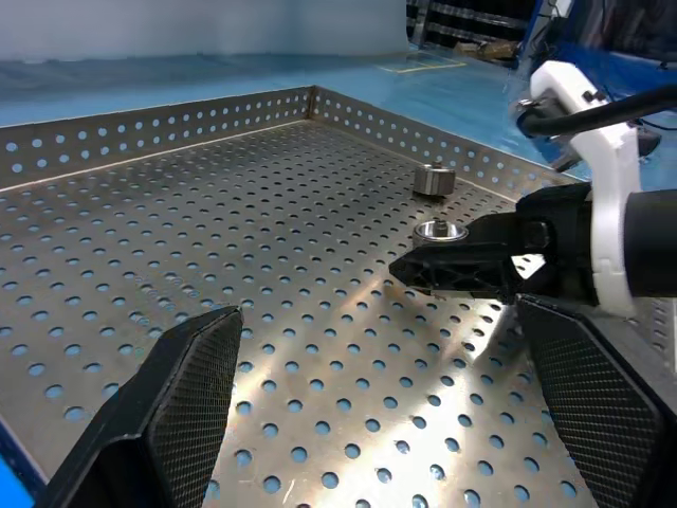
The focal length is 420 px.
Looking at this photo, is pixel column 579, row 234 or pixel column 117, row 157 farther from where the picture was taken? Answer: pixel column 117, row 157
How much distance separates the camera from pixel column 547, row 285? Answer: ~19.9 centimetres
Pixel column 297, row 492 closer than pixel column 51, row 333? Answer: yep
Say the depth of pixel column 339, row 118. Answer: ~48.1 centimetres
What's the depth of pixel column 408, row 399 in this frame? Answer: ~18.7 centimetres
